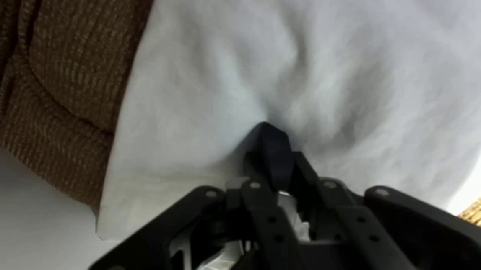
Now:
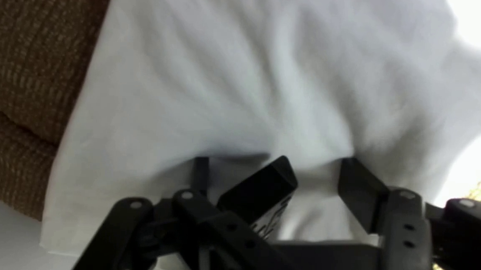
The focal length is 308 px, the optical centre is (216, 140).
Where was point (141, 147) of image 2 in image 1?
[193, 136]
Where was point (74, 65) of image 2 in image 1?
[126, 60]
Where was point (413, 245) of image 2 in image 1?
on the gripper
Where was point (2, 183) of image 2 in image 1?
[60, 172]
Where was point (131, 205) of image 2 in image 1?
on the gripper
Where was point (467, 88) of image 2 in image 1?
out of view
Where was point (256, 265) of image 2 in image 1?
on the gripper
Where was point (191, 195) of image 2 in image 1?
on the gripper
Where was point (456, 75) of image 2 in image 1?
out of view
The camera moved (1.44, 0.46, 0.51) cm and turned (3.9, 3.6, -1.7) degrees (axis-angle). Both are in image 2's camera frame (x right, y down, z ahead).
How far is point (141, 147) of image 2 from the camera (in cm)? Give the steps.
In image 1: (193, 136)
Lens distortion: small
Corrected for the turn = (193, 136) rotated by (-3.9, -3.6, 1.7) degrees = (173, 156)
Shift in x = 173 − 141 = 32 px
Pixels from centre = 173 − 216 = -43 px
Depth = (focal length × move right − pixels from centre × move ahead) ÷ shift = (308 × 1.44 − (-43) × 0.51) ÷ 32 = (443.52 − (-21.93)) ÷ 32 = 465.45 ÷ 32 = 14.5 cm
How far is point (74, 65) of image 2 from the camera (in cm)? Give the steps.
In image 1: (126, 60)
Lens distortion: small
Corrected for the turn = (126, 60) rotated by (-3.9, -3.6, 1.7) degrees = (108, 78)
Shift in x = 108 − 74 = 34 px
Pixels from centre = 108 − 216 = -108 px
Depth = (focal length × move right − pixels from centre × move ahead) ÷ shift = (308 × 1.44 − (-108) × 0.51) ÷ 34 = (443.52 − (-55.08)) ÷ 34 = 498.6 ÷ 34 = 14.7 cm
